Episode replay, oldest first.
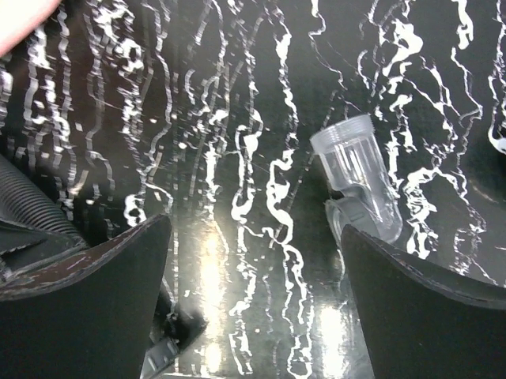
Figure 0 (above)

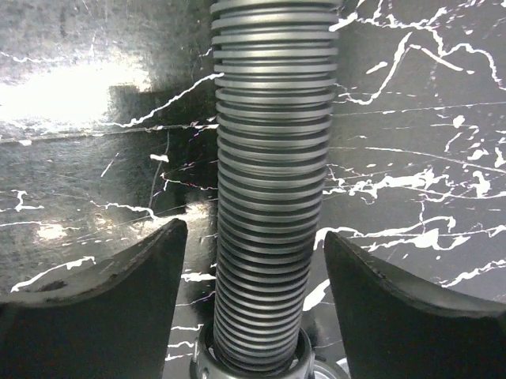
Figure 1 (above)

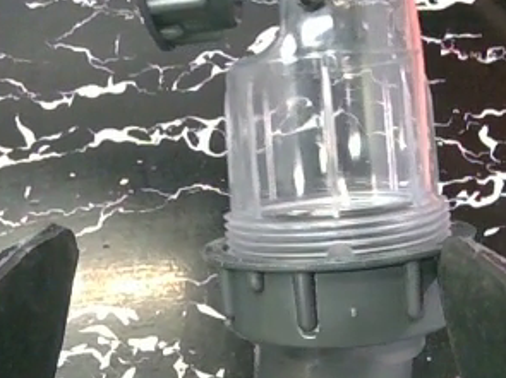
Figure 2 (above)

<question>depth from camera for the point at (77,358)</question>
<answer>34.7 cm.</answer>
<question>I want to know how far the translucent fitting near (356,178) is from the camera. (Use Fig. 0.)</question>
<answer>26.9 cm.</answer>
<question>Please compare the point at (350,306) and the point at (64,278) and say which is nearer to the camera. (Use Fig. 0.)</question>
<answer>The point at (64,278).</answer>
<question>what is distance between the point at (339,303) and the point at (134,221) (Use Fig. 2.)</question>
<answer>24.2 cm.</answer>
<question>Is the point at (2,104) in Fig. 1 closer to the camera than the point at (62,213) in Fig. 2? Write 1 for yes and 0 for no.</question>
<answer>1</answer>
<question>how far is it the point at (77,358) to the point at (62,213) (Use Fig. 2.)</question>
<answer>8.1 cm.</answer>
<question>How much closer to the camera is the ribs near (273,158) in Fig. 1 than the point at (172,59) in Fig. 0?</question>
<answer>25.3 cm.</answer>
